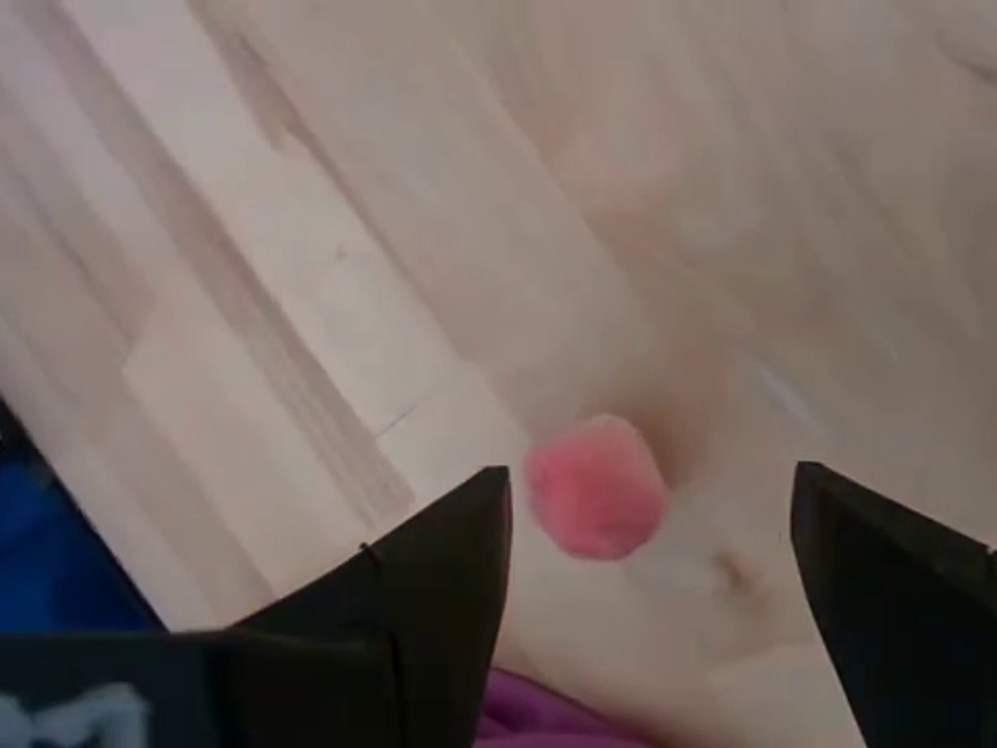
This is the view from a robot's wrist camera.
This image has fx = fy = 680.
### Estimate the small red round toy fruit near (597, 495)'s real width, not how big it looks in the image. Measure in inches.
1.0

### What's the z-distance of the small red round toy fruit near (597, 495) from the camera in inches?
5.1

